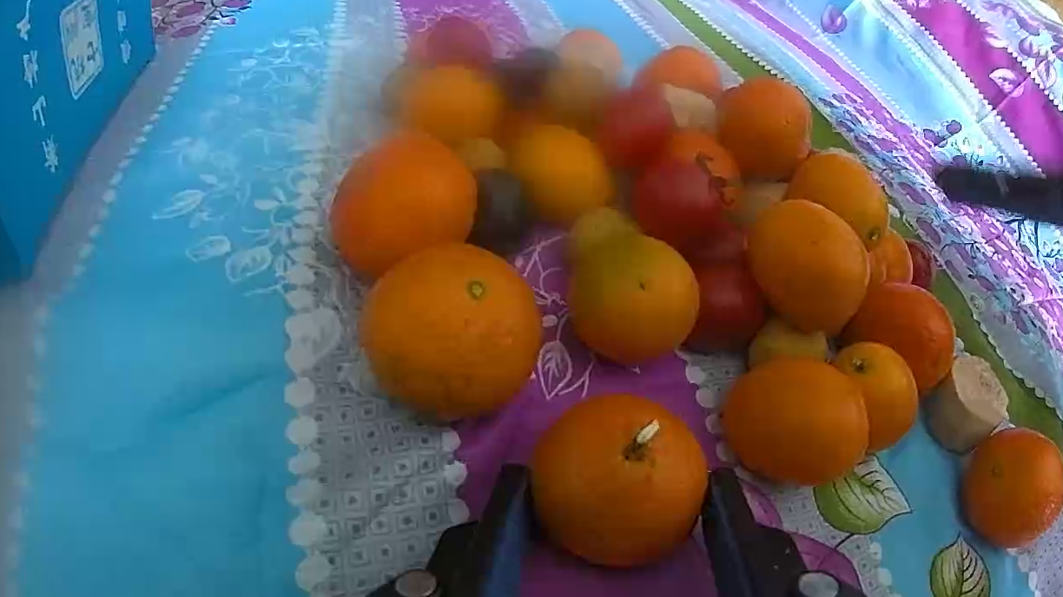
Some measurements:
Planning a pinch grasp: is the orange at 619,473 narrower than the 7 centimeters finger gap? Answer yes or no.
Yes

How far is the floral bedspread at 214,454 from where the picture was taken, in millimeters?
90

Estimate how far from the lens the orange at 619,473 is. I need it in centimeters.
10.1

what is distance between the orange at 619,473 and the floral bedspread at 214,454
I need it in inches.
3.4

